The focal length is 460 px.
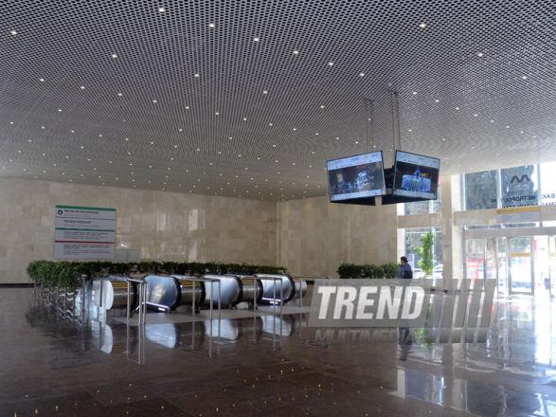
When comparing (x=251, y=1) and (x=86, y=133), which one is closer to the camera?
(x=251, y=1)

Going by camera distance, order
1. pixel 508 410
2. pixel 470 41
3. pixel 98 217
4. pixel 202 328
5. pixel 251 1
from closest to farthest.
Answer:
pixel 508 410, pixel 251 1, pixel 470 41, pixel 202 328, pixel 98 217

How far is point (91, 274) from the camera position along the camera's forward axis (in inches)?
482

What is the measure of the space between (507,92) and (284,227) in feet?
67.6

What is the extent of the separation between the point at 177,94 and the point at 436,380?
7.40 metres

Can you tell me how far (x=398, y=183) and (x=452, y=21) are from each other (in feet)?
12.8

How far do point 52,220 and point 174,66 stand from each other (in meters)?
17.0

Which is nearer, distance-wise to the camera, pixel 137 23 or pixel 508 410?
pixel 508 410

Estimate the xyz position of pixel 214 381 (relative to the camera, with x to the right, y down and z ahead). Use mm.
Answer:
(-716, 1947, 5150)

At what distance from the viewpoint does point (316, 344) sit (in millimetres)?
7397

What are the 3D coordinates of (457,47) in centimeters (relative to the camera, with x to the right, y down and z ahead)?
(291, -261, 747)

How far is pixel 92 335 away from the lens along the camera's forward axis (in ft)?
26.5

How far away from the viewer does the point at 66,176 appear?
67.3 feet

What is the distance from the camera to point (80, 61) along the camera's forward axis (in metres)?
7.99

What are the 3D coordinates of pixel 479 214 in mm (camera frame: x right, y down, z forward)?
(8760, 268, 19975)

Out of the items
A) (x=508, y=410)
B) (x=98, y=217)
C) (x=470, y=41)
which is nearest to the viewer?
(x=508, y=410)

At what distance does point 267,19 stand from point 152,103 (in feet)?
15.3

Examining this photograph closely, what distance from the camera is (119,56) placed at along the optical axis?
7.75m

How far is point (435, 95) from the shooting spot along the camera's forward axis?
9845 millimetres

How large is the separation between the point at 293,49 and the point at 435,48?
2.32 m

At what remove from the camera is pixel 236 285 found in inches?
434

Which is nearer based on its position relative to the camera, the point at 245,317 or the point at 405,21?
the point at 405,21

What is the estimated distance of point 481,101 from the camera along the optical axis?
10.2 meters
